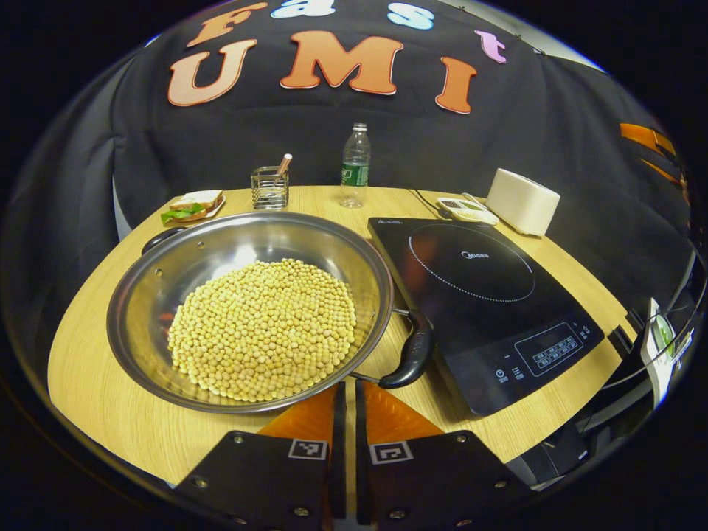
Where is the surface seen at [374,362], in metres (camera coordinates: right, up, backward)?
(0.020, -0.106, -0.209)

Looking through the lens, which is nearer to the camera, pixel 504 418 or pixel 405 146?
pixel 504 418

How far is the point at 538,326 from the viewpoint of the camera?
0.640ft

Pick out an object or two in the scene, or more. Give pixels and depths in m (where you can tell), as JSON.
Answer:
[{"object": "wooden table", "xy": [101, 383]}, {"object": "white toaster", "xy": [523, 201], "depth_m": 0.502}, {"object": "divided dish", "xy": [467, 210], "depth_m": 0.596}, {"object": "sandwich", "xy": [191, 207], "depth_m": 0.418}, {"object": "wire holder", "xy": [269, 187]}, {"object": "steel pot", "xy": [138, 295]}]

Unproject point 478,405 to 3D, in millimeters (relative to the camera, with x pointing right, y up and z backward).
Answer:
(92, -115, -126)

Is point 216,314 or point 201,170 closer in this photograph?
point 216,314

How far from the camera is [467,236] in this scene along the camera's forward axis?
0.368 metres

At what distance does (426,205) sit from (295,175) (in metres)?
0.445

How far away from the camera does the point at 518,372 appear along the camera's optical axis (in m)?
0.148

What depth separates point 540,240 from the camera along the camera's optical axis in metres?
0.538

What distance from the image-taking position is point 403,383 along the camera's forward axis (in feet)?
0.448

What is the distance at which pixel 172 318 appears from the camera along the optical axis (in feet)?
0.625

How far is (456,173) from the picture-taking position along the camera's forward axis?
805 mm

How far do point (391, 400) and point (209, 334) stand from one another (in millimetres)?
177

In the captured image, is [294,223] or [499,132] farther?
[499,132]

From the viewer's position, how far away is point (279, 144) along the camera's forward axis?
2.123ft

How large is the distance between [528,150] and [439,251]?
0.987 meters

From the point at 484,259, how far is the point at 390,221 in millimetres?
165
